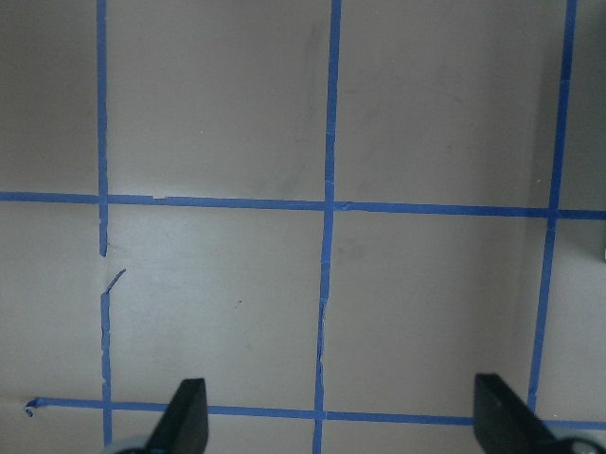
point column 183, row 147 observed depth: 0.47 m.
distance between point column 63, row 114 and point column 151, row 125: 0.10 m.
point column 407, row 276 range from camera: 0.48 m.
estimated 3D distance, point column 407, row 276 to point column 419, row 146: 0.14 m.
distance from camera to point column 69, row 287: 0.49 m.
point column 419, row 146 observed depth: 0.46 m.
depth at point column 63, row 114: 0.47 m.
